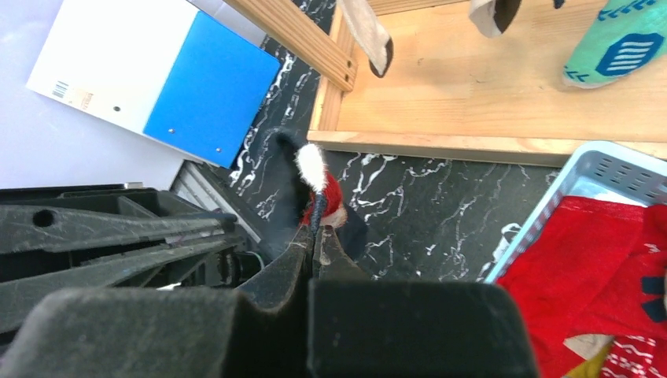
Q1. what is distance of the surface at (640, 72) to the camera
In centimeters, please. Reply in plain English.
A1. I'd estimate 35.1 cm.

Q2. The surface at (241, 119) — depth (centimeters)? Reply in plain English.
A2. Its depth is about 64.3 cm.

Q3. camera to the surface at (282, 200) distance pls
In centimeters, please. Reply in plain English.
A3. Roughly 58.5 cm from the viewpoint.

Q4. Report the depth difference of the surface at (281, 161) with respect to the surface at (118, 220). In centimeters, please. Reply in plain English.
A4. The surface at (281, 161) is 45.0 cm farther back.

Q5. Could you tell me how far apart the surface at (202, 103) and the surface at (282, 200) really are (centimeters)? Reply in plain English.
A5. Somewhere around 22.4 cm.

